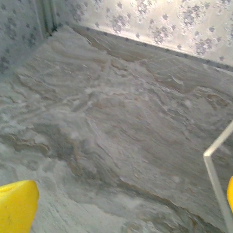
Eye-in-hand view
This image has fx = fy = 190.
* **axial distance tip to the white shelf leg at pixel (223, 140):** 0.174 m
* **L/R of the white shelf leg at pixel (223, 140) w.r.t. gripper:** right
